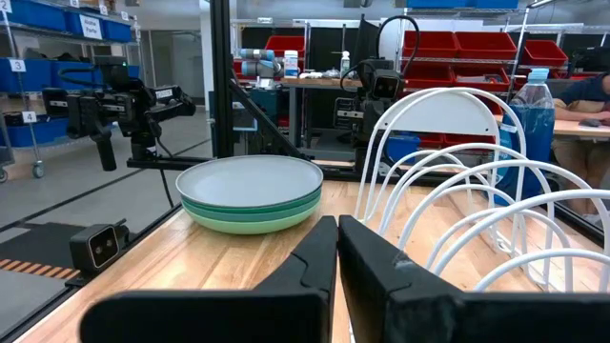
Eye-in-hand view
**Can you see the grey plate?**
yes

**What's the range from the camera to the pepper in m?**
This photo doesn't show any pepper.

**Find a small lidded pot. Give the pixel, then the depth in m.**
I can't spot any small lidded pot.

